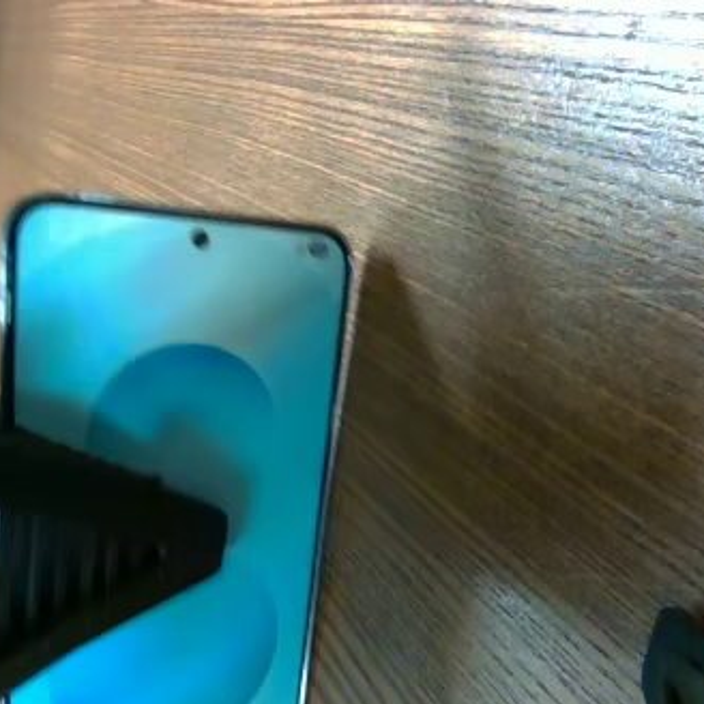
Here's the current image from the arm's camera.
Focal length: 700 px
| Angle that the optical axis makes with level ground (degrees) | 37 |
